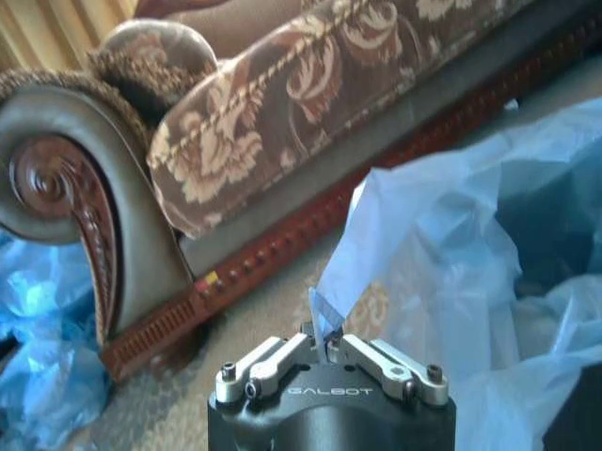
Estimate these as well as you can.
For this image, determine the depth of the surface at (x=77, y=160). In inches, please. 25.7 inches from the camera.
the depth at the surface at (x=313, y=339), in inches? Looks like 6.6 inches.
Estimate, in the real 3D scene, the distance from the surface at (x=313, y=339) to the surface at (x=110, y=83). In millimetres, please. It comes to 782 millimetres.
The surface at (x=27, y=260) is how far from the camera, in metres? Estimated at 0.948 metres.
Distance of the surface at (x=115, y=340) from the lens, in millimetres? 760 millimetres, roughly.
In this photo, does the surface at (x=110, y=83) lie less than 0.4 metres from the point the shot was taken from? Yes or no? no
